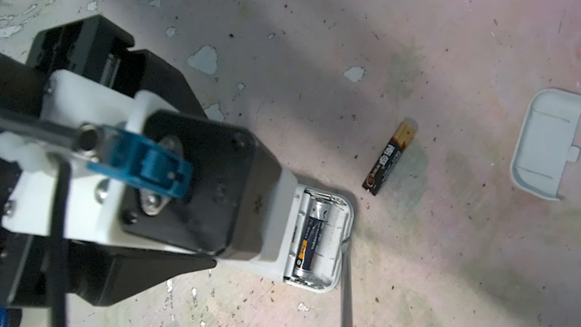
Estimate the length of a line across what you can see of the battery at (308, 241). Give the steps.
Physical size ≈ 4.3 cm
Edge pixels: (298, 275), (321, 201)
Size in the image = √((321 − 298)² + (275 − 201)²) = 77 px
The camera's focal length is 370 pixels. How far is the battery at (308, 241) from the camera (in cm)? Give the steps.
Depth = focal length × physical size / size in the image = 370 × 4.3 / 77 = 20.7 cm
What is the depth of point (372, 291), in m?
0.221
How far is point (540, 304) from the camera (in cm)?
20.9
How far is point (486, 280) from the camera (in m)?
0.213
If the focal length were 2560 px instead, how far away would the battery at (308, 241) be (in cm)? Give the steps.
Depth = focal length × physical size / size in the image = 2560 × 4.3 / 77 = 143.0 cm
